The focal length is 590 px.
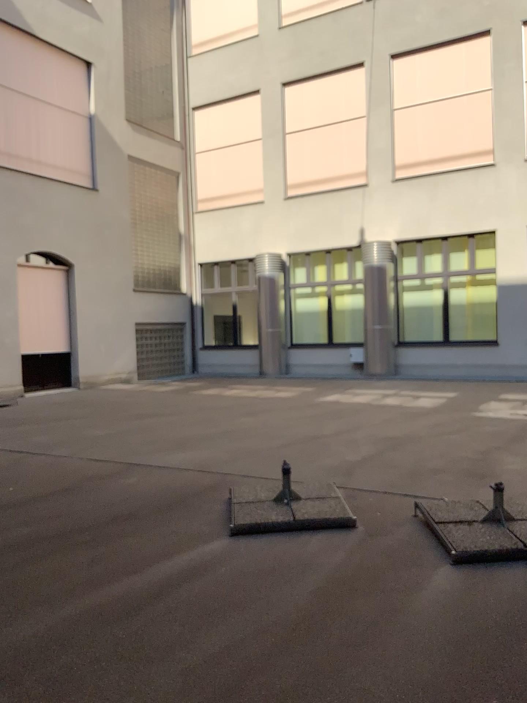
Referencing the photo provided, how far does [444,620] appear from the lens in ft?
9.18

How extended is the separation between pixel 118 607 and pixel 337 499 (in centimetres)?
193

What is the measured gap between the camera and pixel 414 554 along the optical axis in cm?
356

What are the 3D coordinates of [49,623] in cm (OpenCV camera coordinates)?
(-107, 136, 294)

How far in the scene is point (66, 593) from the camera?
128 inches

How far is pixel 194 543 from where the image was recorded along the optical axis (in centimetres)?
389

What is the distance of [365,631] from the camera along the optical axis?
8.95ft

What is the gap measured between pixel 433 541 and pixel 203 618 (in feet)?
5.22

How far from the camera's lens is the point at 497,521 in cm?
371

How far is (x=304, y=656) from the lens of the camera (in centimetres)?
256

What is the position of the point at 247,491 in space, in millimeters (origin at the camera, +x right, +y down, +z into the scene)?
(-145, 1169, 4875)

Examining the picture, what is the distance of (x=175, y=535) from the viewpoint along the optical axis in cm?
405

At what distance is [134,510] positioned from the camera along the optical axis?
455 cm

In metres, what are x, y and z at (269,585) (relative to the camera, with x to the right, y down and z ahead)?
(0.02, 1.29, 3.24)
